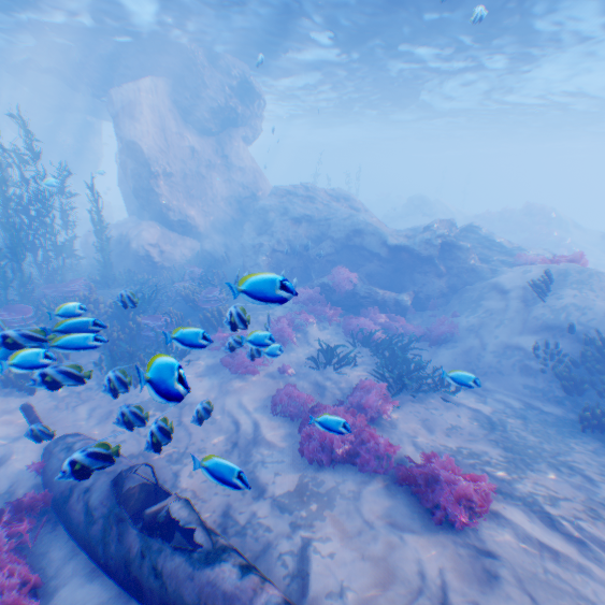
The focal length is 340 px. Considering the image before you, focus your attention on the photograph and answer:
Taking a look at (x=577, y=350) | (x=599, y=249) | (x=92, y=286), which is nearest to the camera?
(x=577, y=350)

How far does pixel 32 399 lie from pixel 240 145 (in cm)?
1804

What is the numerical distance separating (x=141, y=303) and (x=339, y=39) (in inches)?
640

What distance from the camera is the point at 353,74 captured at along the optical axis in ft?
75.6

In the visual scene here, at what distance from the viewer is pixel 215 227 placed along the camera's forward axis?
67.0ft

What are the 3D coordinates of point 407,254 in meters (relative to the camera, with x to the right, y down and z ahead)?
(4.75, -2.18, 15.32)

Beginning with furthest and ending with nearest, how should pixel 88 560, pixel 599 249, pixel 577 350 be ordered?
pixel 599 249 > pixel 577 350 > pixel 88 560

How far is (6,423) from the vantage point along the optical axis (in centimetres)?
843

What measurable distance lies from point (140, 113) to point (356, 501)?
1965cm

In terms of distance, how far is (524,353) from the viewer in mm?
10931

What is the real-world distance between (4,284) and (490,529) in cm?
1457

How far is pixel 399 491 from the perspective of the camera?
6.23 meters

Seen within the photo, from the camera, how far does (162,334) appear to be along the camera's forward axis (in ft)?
41.1

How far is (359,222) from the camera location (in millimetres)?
16731

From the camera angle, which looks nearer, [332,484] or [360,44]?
[332,484]

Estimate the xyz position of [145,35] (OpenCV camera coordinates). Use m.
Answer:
(-8.31, -14.15, 18.10)

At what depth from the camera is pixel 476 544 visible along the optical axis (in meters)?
4.89

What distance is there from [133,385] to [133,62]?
18.7 m

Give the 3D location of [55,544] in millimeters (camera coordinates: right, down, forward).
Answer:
(-4120, 4033, 5929)

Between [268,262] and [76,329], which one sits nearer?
[76,329]

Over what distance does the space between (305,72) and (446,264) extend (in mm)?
17176

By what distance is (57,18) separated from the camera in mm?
16526
